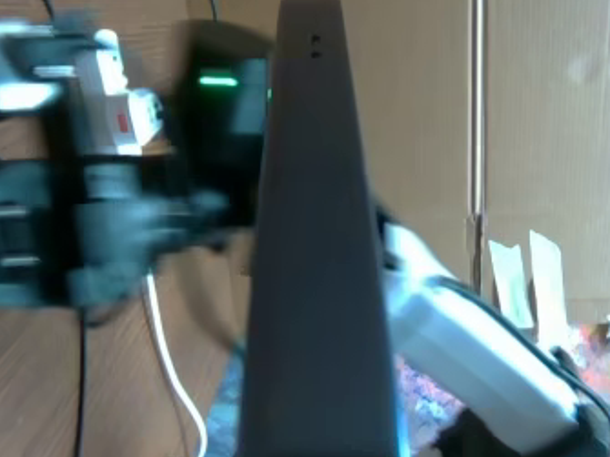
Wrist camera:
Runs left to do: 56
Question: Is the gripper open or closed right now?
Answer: Can't tell from this view

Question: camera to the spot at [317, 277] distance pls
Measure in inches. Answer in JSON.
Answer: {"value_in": 2.6}

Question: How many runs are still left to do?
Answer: 56 runs

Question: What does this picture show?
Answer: It shows a close-up of a long dark slab in front of blurry robot-like equipment, cardboard panels and a wood-look surface.

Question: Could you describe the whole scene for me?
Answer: A long dark slab runs up the middle of the view, with blurry dark machinery and a small green light to its left. Behind it are brown cardboard panels and a wood-look surface with a white cable. On the right there is a white, arm-like part with a black cable, and some colourful patterned material lies near the bottom.

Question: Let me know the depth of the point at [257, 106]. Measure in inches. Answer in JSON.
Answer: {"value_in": 12.1}

